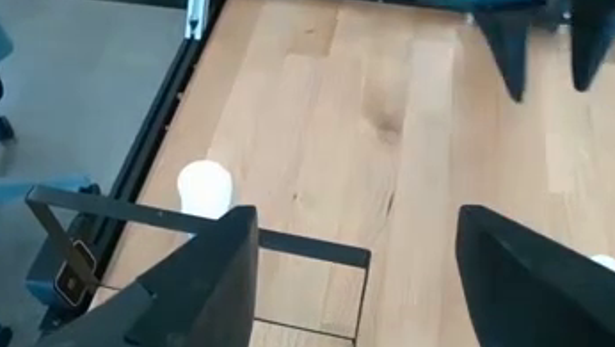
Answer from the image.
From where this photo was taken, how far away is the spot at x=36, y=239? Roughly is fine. 1.4 meters
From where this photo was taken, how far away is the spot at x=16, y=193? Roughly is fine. 1.4 meters
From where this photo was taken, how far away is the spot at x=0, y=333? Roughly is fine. 1.2 meters
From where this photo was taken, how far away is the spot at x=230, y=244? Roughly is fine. 0.1 meters
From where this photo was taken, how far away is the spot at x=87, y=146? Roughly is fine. 1.6 meters
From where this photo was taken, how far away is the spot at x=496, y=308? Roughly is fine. 0.1 meters
